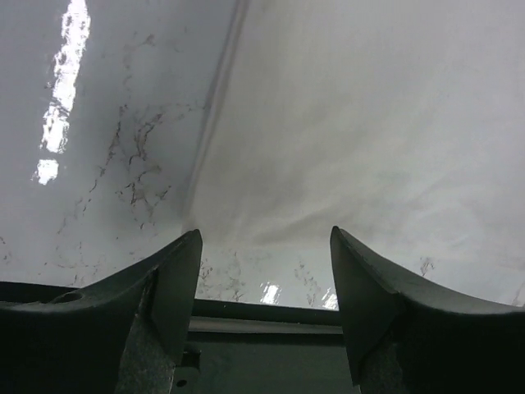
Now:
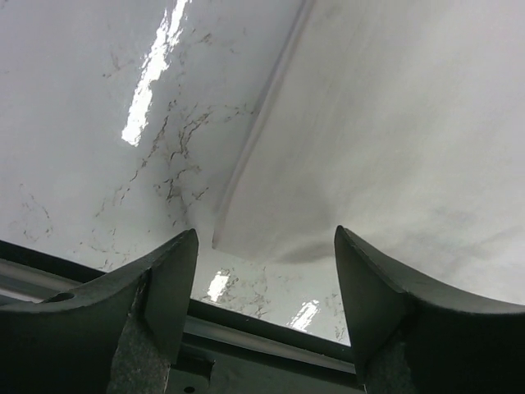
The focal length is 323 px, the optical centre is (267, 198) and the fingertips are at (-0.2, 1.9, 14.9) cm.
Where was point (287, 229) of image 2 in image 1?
[251, 213]
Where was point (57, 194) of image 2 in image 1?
[10, 217]
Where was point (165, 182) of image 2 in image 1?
[126, 187]
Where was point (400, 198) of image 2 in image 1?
[348, 169]
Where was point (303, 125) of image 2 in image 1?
[253, 114]
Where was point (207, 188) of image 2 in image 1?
[169, 186]
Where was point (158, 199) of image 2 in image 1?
[122, 205]
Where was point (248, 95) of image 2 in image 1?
[198, 91]
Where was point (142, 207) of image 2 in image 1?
[106, 215]
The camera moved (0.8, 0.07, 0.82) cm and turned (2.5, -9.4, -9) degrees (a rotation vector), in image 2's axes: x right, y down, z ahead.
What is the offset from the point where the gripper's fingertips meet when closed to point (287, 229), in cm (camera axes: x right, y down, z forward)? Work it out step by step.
In image 1: (251, 213)
Lens distortion: small
Corrected for the turn = (251, 213) rotated by (-2.5, 9.4, 9) degrees = (301, 229)
Disparity in x = 301 - 287 = 14 px
Pixels from centre = 301 - 267 = 34 px
Depth = (focal length * move right - pixels from centre * move ahead) / disparity = (323 * 0.8 - 34 * 0.82) / 14 = (258.4 - 27.88) / 14 = 230.52 / 14 = 16.5 cm
Right of the camera = (x - centre x) * depth / focal length = (287 - 267) * 16.5 / 323 = 1.0 cm
Down from the camera = (y - centre y) * depth / focal length = (229 - 198) * 16.5 / 323 = 1.6 cm
From the fingertips = (right, down, depth) - fingertips = (1.0, 1.6, 16.5) - (-0.2, 1.9, 14.9) = (1.2, -0.3, 1.6) cm
Between the fingers? maybe
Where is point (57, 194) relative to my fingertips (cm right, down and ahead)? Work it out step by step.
In image 1: (10, 217)
Lens distortion: small
Corrected for the turn = (10, 217) rotated by (-2.5, 9.4, 9) degrees = (86, 196)
Disparity in x = 86 - 57 = 29 px
Pixels from centre = 86 - 267 = -181 px
Depth = (focal length * move right - pixels from centre * move ahead) / disparity = (323 * 0.8 - (-181) * 0.82) / 29 = (258.4 - (-148.42)) / 29 = 406.82 / 29 = 14.0 cm
Right of the camera = (x - centre x) * depth / focal length = (57 - 267) * 14.0 / 323 = -9.1 cm
Down from the camera = (y - centre y) * depth / focal length = (194 - 198) * 14.0 / 323 = -0.2 cm
From the fingertips = (right, down, depth) - fingertips = (-9.1, -0.2, 14.0) - (-0.2, 1.9, 14.9) = (-8.9, -2.1, -0.9) cm
Between the fingers? no
